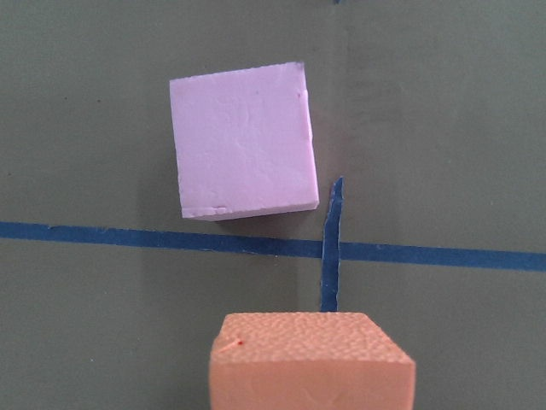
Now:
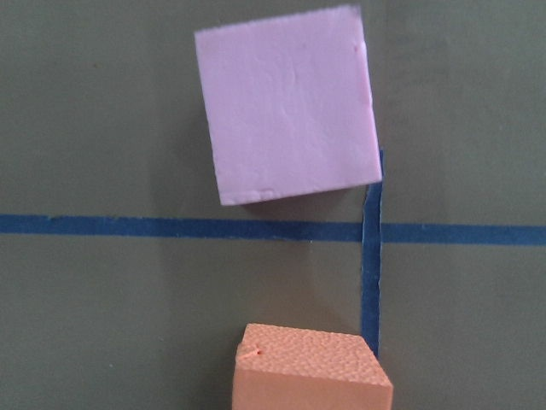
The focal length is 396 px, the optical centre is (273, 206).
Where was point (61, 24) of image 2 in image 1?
[71, 63]
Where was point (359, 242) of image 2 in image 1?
[319, 258]
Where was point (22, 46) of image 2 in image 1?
[38, 81]
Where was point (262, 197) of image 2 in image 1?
[217, 212]
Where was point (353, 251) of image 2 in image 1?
[314, 266]
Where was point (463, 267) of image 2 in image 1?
[414, 286]
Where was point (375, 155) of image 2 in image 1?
[313, 178]
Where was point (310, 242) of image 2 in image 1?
[275, 256]
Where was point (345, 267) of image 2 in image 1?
[306, 281]
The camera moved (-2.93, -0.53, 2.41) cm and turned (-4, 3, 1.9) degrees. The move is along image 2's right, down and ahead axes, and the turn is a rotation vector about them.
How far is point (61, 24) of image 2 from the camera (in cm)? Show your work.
Same point in image 1: (71, 63)
Lens distortion: small
With the camera's turn undone = (71, 63) rotated by (4, -3, -1.9) degrees = (32, 34)
Shift in x = 32 − 61 = -29 px
Pixels from centre = 32 − 273 = -241 px
Depth = (focal length × move right − pixels from centre × move ahead) ÷ shift = (396 × (-2.93) − (-241) × 2.41) ÷ (-29) = (-1160.28 − (-580.81)) ÷ (-29) = -579.47 ÷ (-29) = 20.0 cm
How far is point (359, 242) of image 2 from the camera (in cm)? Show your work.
Same point in image 1: (319, 258)
Lens distortion: small
With the camera's turn undone = (319, 258) rotated by (4, -3, -1.9) degrees = (299, 229)
Shift in x = 299 − 359 = -60 px
Pixels from centre = 299 − 273 = 26 px
Depth = (focal length × move right − pixels from centre × move ahead) ÷ shift = (396 × (-2.93) − 26 × 2.41) ÷ (-60) = (-1160.28 − 62.66) ÷ (-60) = -1222.94 ÷ (-60) = 20.4 cm
